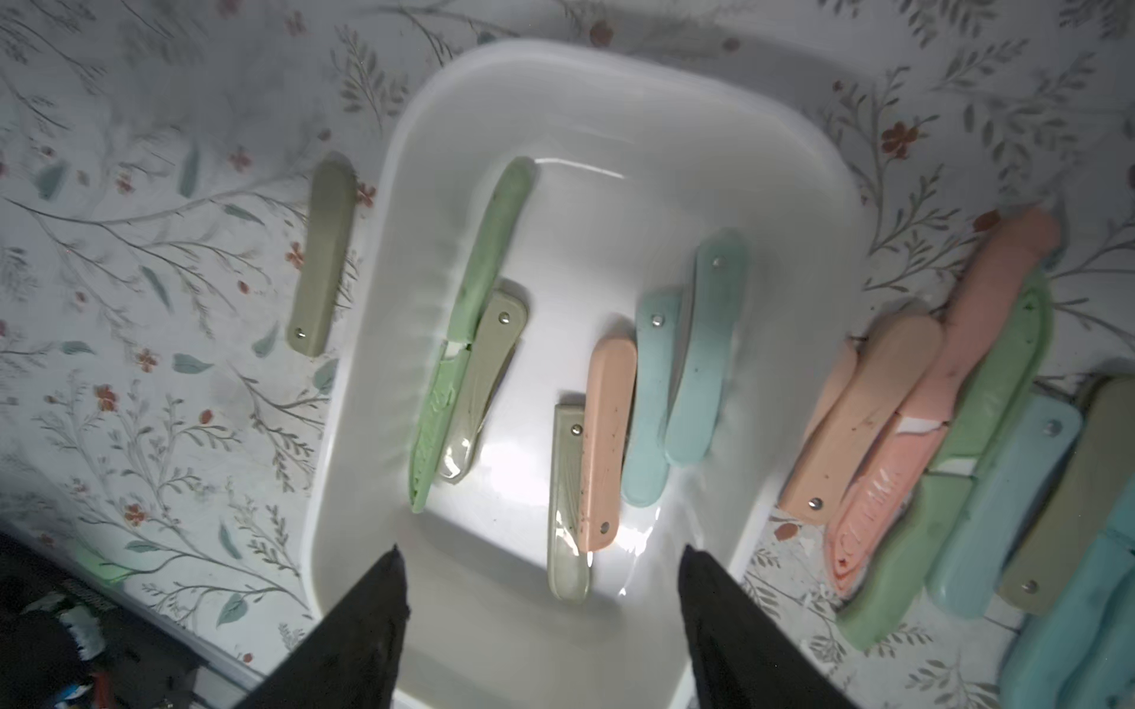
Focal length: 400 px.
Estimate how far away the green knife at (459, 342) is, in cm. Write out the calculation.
Actual size ≈ 17.3 cm
Edges: (409, 491), (522, 157)
Size in pixels = √((522 - 409)² + (491 - 157)²) = 353 px
Depth = focal length × actual size / size in pixels = 400 × 17.3 / 353 = 19.6 cm
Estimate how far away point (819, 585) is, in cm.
19.3
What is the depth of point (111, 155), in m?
0.24
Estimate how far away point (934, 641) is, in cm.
18.6
